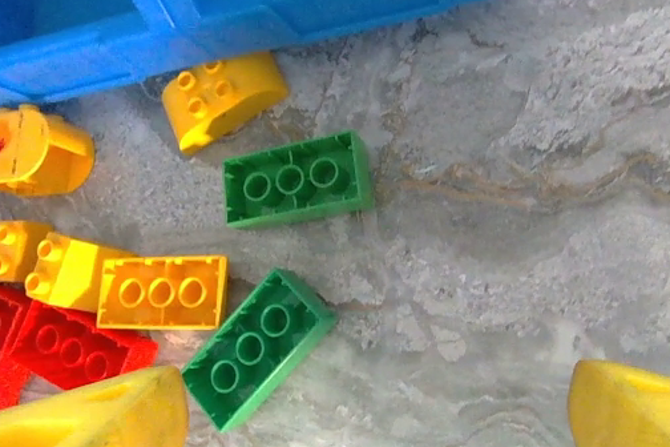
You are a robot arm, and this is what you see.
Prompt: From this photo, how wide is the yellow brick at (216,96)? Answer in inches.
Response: 1.3 in.

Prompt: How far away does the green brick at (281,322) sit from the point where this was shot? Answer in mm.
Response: 222 mm.

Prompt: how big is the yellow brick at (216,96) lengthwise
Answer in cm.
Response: 6.1 cm.

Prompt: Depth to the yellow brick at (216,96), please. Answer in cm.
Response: 24.7 cm.

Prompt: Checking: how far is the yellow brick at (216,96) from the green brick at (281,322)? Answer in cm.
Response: 11.1 cm.

